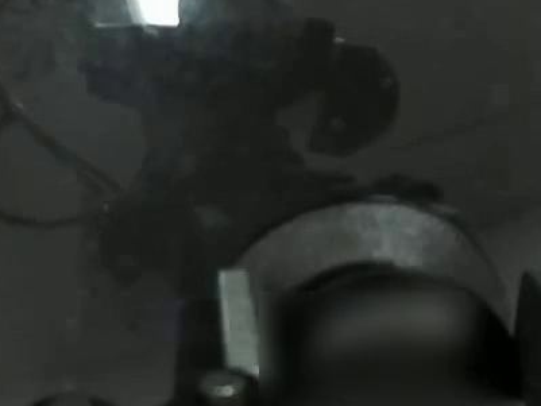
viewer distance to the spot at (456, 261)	17.7 cm
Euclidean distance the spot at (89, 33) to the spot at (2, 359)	7.2 cm
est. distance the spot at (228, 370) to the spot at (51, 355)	9.5 cm
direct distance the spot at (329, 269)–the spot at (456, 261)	2.3 cm
